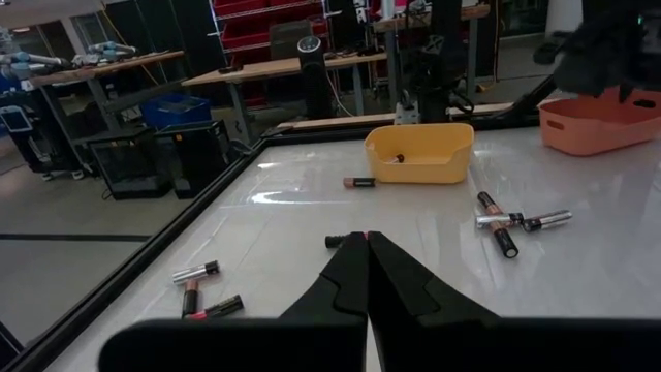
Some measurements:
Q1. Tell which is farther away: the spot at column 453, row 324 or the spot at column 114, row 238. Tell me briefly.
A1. The spot at column 114, row 238 is more distant.

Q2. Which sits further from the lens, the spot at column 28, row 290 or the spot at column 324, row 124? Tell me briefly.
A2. It's the spot at column 28, row 290.

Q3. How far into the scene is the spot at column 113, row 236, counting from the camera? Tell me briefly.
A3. Around 2.2 m.

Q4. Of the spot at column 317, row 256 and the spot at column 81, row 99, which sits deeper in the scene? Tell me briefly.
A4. The spot at column 81, row 99.

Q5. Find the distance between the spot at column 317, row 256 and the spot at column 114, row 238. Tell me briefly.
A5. I get 2.3 m.

